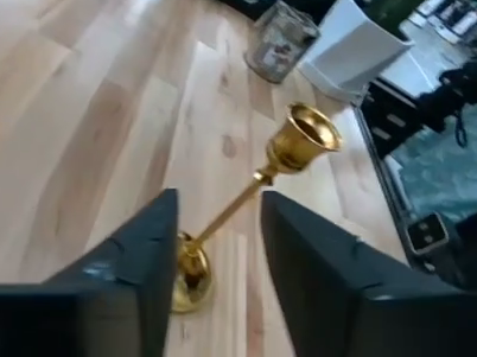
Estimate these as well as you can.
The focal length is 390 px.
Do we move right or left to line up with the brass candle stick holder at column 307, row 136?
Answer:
right
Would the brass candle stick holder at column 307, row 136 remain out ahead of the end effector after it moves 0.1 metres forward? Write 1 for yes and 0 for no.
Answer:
0
